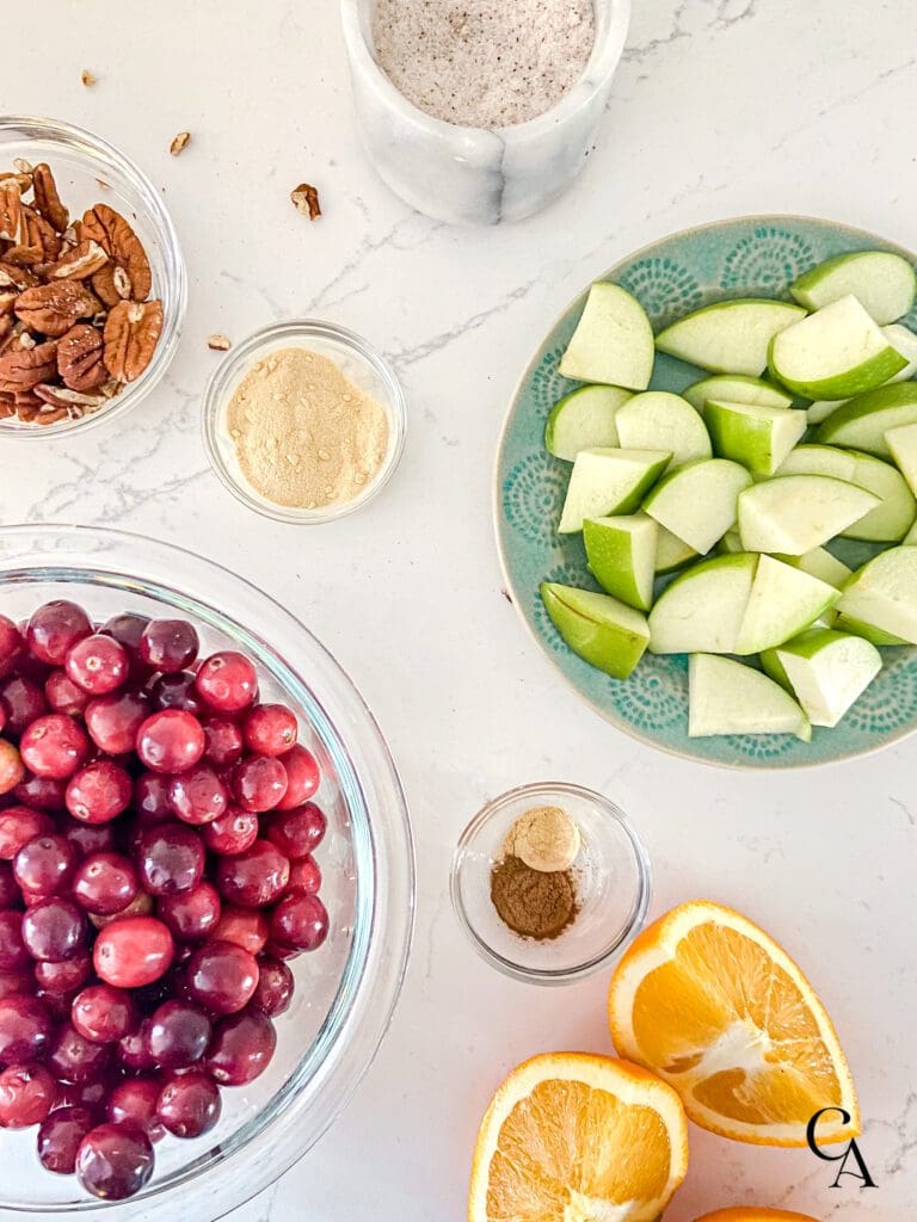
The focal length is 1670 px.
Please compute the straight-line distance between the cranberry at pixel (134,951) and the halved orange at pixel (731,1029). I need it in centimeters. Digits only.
19.0
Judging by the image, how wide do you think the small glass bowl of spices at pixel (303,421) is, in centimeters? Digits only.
6.4
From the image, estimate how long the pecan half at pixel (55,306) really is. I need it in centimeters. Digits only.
2.5
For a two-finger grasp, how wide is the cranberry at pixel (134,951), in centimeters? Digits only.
1.9
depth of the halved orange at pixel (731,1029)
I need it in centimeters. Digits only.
51.5
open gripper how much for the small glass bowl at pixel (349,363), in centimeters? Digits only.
6.5
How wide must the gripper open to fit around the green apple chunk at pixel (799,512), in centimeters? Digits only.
2.3
